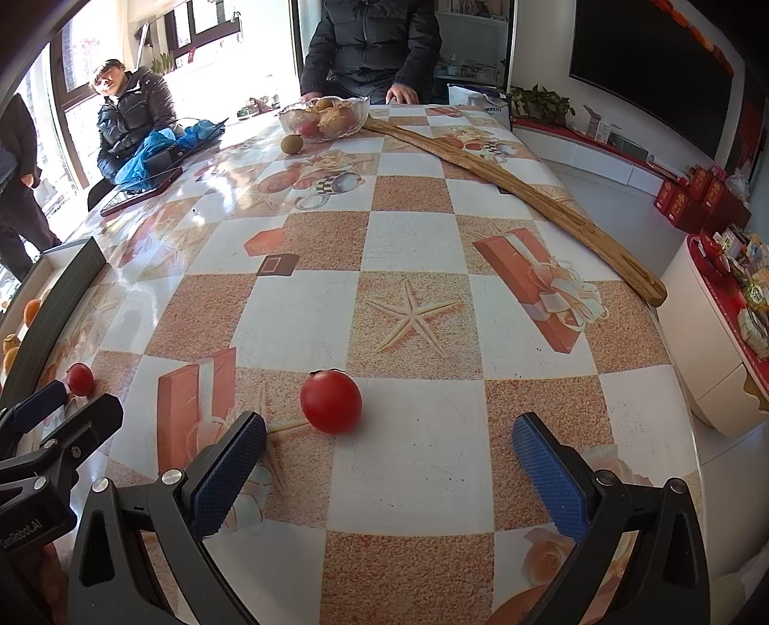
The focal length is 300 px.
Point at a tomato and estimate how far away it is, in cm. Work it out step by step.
Pixel: (329, 398)
Edge pixels: (331, 369), (331, 434)
Size in pixels = 434 - 369 = 65 px
Physical size ≈ 2.4 cm
Depth = focal length * physical size / size in pixels = 300 * 2.4 / 65 = 11.1 cm
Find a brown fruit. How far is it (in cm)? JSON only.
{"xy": [292, 144], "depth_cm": 28.4}
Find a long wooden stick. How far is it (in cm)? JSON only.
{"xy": [562, 216], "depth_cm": 18.4}
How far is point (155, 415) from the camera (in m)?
0.112
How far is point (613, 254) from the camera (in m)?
0.157
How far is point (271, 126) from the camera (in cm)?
41.1
